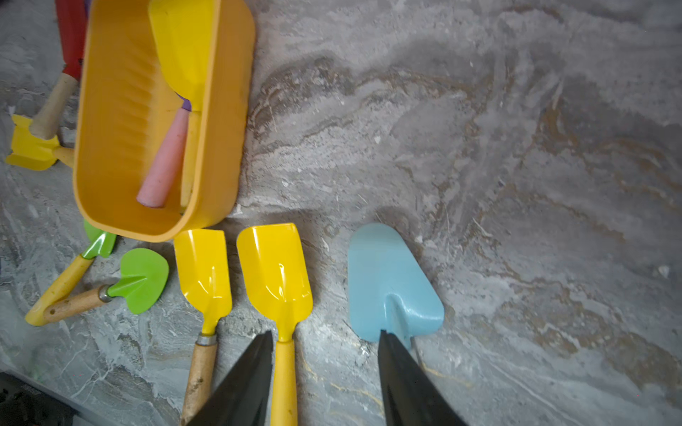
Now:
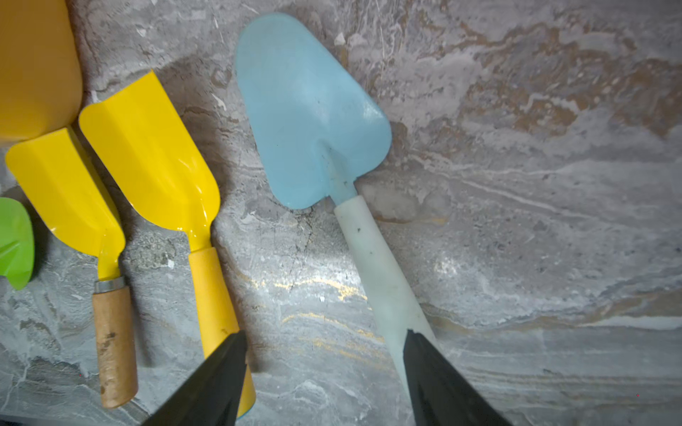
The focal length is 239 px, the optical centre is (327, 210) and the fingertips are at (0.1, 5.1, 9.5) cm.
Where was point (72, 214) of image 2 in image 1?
[196, 278]
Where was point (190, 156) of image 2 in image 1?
[301, 277]
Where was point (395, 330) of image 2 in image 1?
out of view
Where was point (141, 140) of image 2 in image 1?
[268, 254]
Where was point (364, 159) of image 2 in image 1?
[421, 325]
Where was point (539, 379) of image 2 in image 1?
out of view
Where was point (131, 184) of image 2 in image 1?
[251, 280]
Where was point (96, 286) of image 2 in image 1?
[199, 337]
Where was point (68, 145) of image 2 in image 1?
[222, 242]
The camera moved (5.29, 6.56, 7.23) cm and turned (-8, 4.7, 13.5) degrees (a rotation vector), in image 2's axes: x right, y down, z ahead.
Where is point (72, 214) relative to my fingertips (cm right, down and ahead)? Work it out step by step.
In image 1: (196, 278)
Lens distortion: small
Corrected for the turn = (196, 278) rotated by (8, -4.7, -13.5) degrees = (191, 276)
Disparity in x = 191 - 72 = 119 px
Pixels from centre = 191 - 327 = -136 px
Depth = (focal length * move right - pixels from centre * move ahead) / disparity = (239 * 5.29 - (-136) * 7.23) / 119 = (1264.31 - (-983.28)) / 119 = 2247.59 / 119 = 18.9 cm
Right of the camera = (x - centre x) * depth / focal length = (72 - 327) * 18.9 / 239 = -20.2 cm
Down from the camera = (y - centre y) * depth / focal length = (214 - 210) * 18.9 / 239 = 0.3 cm
From the fingertips = (right, down, depth) - fingertips = (-20.2, 0.3, 18.9) - (0.1, 5.1, 9.5) = (-20.3, -4.8, 9.4) cm
Between the fingers? no
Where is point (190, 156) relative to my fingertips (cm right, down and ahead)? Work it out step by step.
In image 1: (301, 277)
Lens distortion: small
Corrected for the turn = (301, 277) rotated by (8, -4.7, -13.5) degrees = (294, 249)
Disparity in x = 294 - 190 = 104 px
Pixels from centre = 294 - 327 = -33 px
Depth = (focal length * move right - pixels from centre * move ahead) / disparity = (239 * 5.29 - (-33) * 7.23) / 104 = (1264.31 - (-238.59)) / 104 = 1502.9 / 104 = 14.5 cm
Right of the camera ~ -8.3 cm
Down from the camera ~ -3.0 cm
From the fingertips = (right, down, depth) - fingertips = (-8.3, -3.0, 14.5) - (0.1, 5.1, 9.5) = (-8.4, -8.1, 5.0) cm
Between the fingers? no
